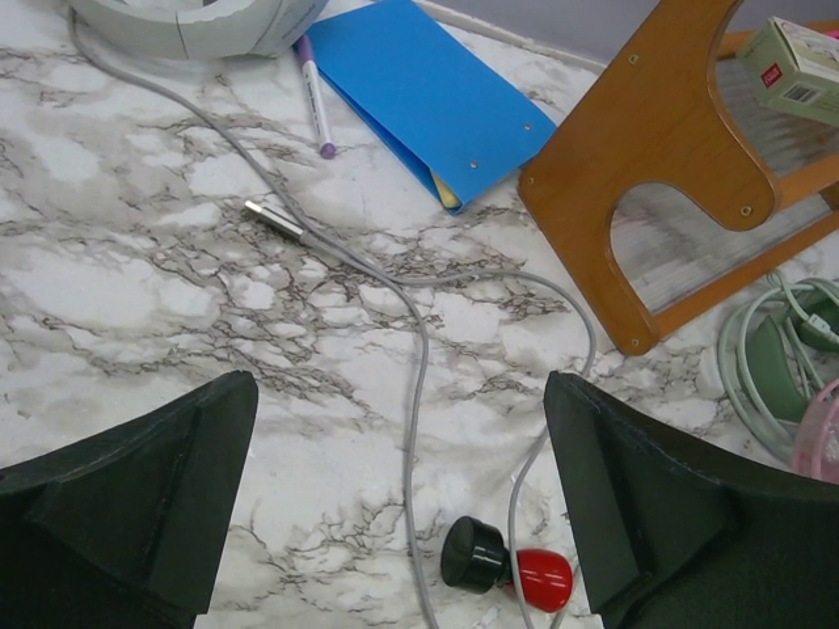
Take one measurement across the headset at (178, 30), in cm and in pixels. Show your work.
Real size ~ 15.3 cm
Edges: (95, 30), (306, 30)
Size in pixels = 306 - 95 = 211 px
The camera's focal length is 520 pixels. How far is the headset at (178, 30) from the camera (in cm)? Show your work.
Distance = focal length * real size / size in pixels = 520 * 15.3 / 211 = 37.7 cm
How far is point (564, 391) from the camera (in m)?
0.135
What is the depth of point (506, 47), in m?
0.567
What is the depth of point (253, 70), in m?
0.427
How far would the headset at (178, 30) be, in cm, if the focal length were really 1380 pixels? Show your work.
Distance = focal length * real size / size in pixels = 1380 * 15.3 / 211 = 100.1 cm
